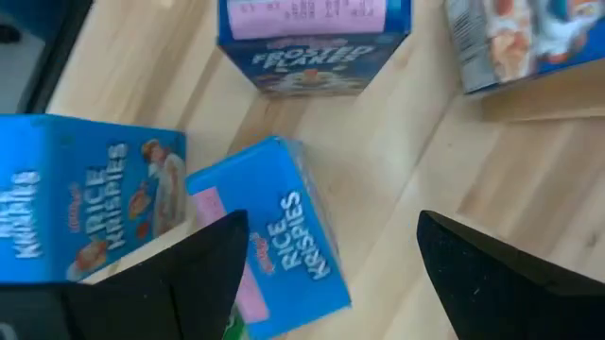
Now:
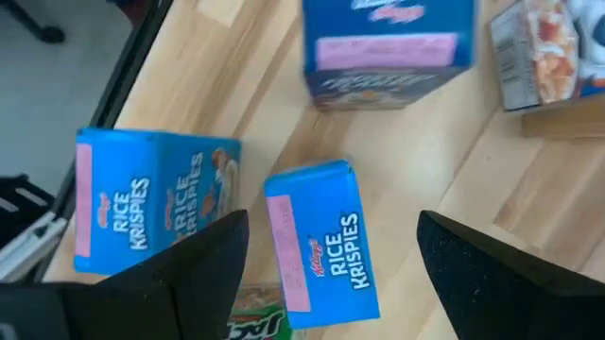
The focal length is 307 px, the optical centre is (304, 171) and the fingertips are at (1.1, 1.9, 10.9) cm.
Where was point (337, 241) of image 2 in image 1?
[282, 229]
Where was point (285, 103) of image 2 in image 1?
[233, 92]
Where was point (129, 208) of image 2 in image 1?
[8, 208]
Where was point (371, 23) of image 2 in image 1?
out of view
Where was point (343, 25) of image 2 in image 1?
out of view
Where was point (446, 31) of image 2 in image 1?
out of view
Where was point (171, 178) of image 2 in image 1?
[76, 172]
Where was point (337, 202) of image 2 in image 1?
[273, 183]
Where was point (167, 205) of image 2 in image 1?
[72, 204]
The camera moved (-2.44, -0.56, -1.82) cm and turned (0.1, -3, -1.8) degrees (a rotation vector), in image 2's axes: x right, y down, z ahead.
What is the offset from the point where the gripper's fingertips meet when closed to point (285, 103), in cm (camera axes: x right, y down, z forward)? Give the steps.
In image 1: (233, 92)
Lens distortion: small
Corrected for the turn = (233, 92) rotated by (-0.1, 3, 1.8) degrees = (252, 91)
Disparity in x = 252 - 285 = -33 px
Pixels from centre = 252 - 304 = -52 px
Depth = (focal length · move right - pixels from centre · move ahead) / disparity = (307 · (-2.44) - (-52) · (-1.82)) / (-33) = (-749.08 - 94.64) / (-33) = -843.72 / (-33) = 25.6 cm
Right of the camera = (x - centre x) · depth / focal length = (285 - 304) · 25.6 / 307 = -1.6 cm
Down from the camera = (y - centre y) · depth / focal length = (103 - 171) · 25.6 / 307 = -5.7 cm
Offset = (right, down, depth) - fingertips = (-1.6, -5.7, 25.6) - (1.1, 1.9, 10.9) = (-2.7, -7.6, 14.7) cm
Between the fingers? no
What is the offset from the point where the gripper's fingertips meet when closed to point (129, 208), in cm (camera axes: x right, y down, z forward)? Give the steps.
In image 1: (8, 208)
Lens distortion: small
Corrected for the turn = (8, 208) rotated by (-0.1, 3, 1.8) degrees = (37, 198)
Disparity in x = 37 - 129 = -92 px
Pixels from centre = 37 - 304 = -267 px
Depth = (focal length · move right - pixels from centre · move ahead) / disparity = (307 · (-2.44) - (-267) · (-1.82)) / (-92) = (-749.08 - 485.94) / (-92) = -1235.02 / (-92) = 13.4 cm
Right of the camera = (x - centre x) · depth / focal length = (129 - 304) · 13.4 / 307 = -7.6 cm
Down from the camera = (y - centre y) · depth / focal length = (208 - 171) · 13.4 / 307 = 1.6 cm
Offset = (right, down, depth) - fingertips = (-7.6, 1.6, 13.4) - (1.1, 1.9, 10.9) = (-8.7, -0.3, 2.5) cm
Between the fingers? no
